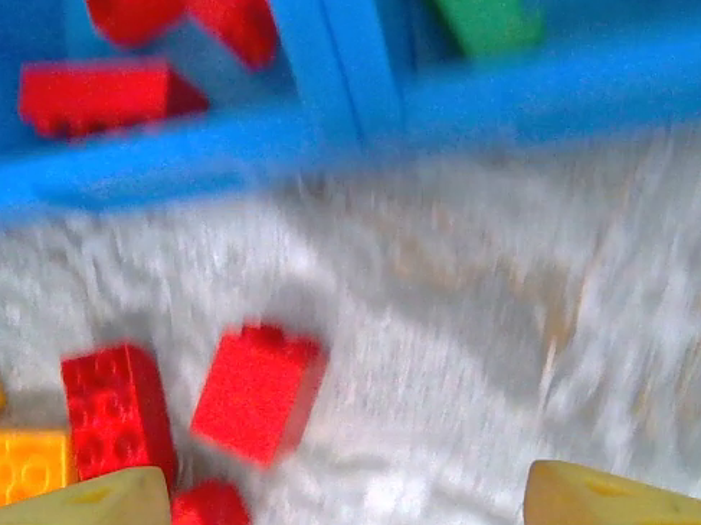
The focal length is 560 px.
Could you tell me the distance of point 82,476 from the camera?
8.32 inches

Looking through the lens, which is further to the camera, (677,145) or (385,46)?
(677,145)

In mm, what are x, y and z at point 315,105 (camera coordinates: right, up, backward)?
(-9, 42, -153)

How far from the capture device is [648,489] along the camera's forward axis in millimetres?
78

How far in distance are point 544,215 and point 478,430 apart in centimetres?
8.0

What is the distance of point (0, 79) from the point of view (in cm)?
21.3

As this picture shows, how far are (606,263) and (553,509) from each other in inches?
5.19

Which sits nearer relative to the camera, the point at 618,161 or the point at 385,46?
the point at 385,46

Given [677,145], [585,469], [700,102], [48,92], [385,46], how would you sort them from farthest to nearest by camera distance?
[48,92] → [677,145] → [700,102] → [385,46] → [585,469]

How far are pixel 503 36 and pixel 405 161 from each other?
0.184ft

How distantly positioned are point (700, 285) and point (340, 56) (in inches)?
5.55

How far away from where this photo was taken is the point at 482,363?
0.201 m

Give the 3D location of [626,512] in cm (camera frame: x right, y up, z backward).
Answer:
(3.5, -3.2, -7.1)

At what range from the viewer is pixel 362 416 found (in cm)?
20.9

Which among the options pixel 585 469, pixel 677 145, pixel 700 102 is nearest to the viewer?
pixel 585 469

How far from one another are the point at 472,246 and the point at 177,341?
12.4cm

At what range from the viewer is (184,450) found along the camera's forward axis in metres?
0.224

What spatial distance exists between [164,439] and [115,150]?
0.114m

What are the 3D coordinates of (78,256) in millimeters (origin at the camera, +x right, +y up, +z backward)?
(-119, 2, -244)

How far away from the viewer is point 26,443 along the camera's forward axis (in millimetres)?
217

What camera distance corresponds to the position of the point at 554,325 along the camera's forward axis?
0.197m

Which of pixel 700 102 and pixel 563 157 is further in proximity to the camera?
pixel 563 157

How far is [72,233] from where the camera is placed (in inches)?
9.68
